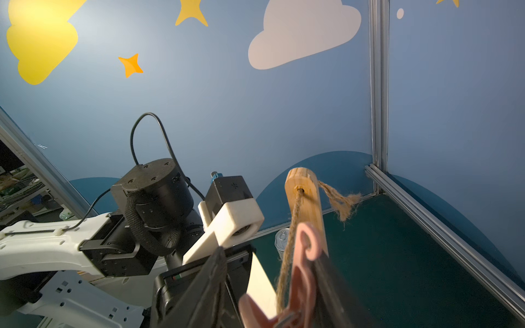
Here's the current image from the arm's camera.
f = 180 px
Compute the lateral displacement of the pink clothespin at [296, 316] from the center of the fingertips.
0.6 inches right.
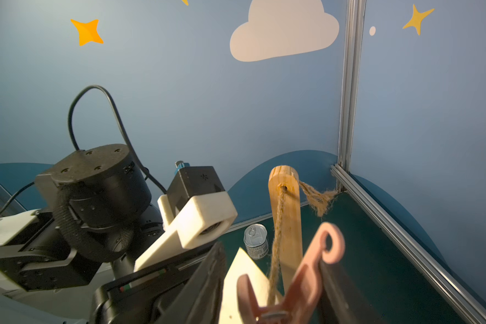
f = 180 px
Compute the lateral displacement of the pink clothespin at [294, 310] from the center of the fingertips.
0.5 inches right.
